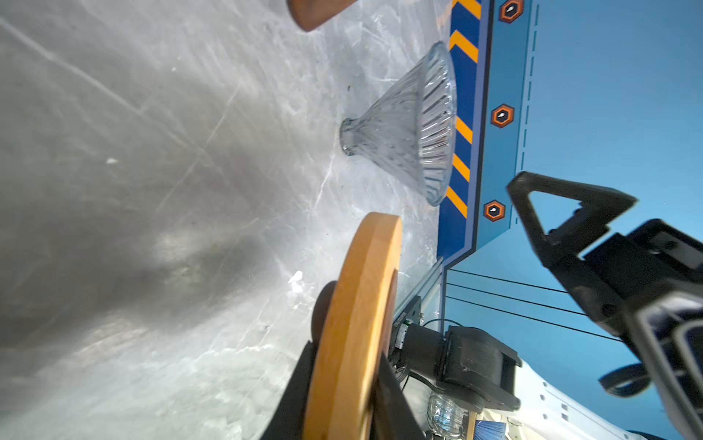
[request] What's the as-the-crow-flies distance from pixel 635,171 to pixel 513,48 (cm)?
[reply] 31.5
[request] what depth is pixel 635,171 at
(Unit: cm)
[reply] 44.6
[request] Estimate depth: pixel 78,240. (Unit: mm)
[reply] 92
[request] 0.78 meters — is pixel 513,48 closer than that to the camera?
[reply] yes
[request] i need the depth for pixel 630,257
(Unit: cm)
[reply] 16.7
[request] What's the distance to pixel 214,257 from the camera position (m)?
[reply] 0.136
